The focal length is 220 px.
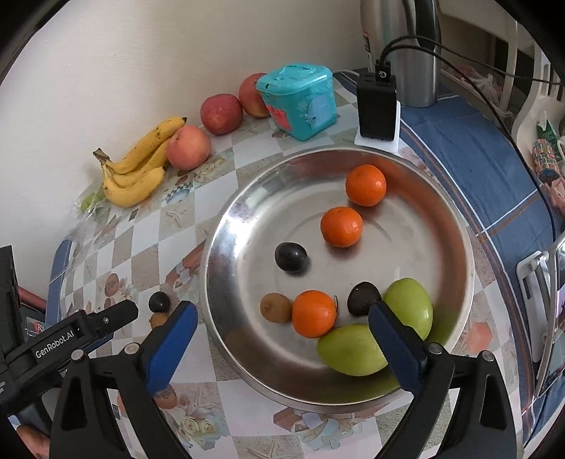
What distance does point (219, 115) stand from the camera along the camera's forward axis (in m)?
0.292

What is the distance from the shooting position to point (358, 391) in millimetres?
119

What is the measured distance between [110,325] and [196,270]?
0.120m

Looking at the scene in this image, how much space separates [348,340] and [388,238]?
101 mm

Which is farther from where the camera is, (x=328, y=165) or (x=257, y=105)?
(x=257, y=105)

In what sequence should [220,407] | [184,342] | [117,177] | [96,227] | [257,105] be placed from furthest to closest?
[96,227]
[117,177]
[257,105]
[220,407]
[184,342]

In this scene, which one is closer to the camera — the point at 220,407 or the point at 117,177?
the point at 220,407

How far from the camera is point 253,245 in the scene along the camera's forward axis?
0.218 m

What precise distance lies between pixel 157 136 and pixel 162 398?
1.306 ft

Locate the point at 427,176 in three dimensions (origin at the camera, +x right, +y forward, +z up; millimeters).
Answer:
(132, 157, 61)

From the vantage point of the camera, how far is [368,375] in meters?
0.129

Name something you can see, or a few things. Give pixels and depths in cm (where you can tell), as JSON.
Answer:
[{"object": "steel thermos", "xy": [413, 53]}, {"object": "black charger", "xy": [376, 102], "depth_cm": 15.3}, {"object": "brown kiwi", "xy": [275, 307], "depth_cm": 16.6}, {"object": "round steel plate", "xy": [247, 219], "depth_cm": 22.0}]

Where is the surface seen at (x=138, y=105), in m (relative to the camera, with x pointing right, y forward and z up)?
(-0.284, 0.294, 0.274)

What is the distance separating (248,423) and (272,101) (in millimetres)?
345

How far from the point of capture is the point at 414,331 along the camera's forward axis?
75mm

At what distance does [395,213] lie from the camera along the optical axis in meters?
0.186

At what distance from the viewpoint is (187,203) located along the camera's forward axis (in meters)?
0.279

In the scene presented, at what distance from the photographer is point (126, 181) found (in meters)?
0.332
